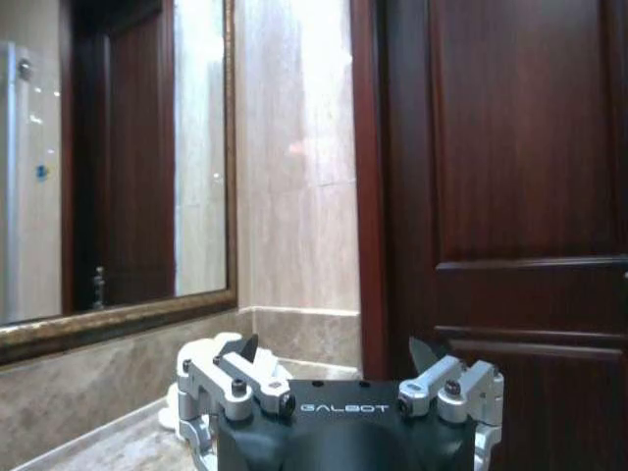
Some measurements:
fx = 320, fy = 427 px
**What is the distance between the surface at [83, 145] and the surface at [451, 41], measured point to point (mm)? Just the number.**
1694

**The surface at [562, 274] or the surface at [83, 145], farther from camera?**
surface at [83, 145]

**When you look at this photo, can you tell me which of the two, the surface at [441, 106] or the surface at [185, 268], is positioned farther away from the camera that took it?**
surface at [185, 268]

